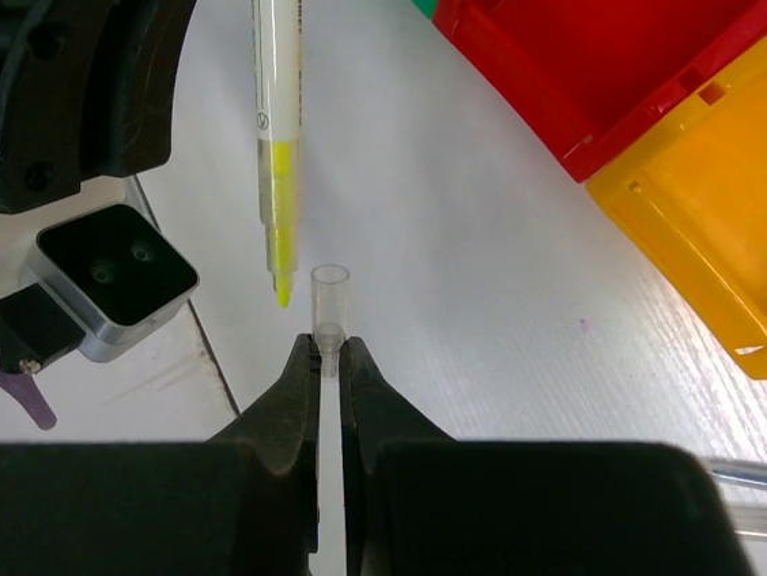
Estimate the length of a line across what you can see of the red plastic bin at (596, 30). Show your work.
Physical size ≈ 11.8 cm
Opposite edges: (468, 57), (735, 57)
Size in the image = 735 − 468 = 267 px
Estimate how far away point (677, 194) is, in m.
0.27
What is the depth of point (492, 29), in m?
0.26
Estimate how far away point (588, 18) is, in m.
0.28
